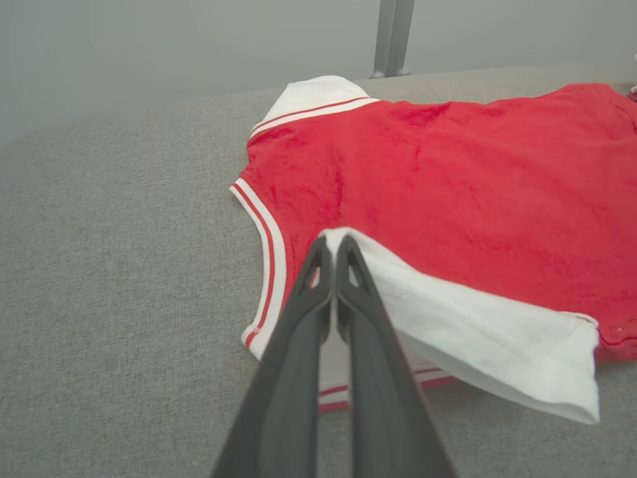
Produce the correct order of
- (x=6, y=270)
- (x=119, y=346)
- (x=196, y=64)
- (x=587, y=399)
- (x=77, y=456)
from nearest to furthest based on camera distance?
(x=587, y=399)
(x=77, y=456)
(x=119, y=346)
(x=6, y=270)
(x=196, y=64)

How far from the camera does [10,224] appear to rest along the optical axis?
276 millimetres

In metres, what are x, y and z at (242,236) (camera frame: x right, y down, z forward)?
(-0.059, -0.003, 0.253)

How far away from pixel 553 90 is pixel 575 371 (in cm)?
42.6

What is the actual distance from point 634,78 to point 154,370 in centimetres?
69.7

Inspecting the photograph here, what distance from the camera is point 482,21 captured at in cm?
68.7

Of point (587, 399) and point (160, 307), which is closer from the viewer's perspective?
point (587, 399)

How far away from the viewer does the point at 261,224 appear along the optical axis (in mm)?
255

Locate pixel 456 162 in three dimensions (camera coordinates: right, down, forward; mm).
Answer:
(127, -70, 292)

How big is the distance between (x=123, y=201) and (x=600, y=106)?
0.501 meters

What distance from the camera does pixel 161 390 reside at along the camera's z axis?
0.190m

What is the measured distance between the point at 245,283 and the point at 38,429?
14.0 centimetres

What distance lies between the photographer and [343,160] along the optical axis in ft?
0.927

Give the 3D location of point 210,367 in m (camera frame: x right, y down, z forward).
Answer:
(-0.065, 0.077, 0.197)

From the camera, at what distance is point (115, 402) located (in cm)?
18.7

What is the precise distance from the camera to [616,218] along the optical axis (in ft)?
0.839

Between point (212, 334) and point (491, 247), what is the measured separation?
0.677ft

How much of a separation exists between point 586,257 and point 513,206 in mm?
63

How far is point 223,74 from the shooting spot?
66.1 cm

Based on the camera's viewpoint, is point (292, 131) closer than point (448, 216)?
No

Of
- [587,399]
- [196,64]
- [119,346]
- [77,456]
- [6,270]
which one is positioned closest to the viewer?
[587,399]

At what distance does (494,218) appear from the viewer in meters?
0.255

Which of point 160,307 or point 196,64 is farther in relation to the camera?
point 196,64
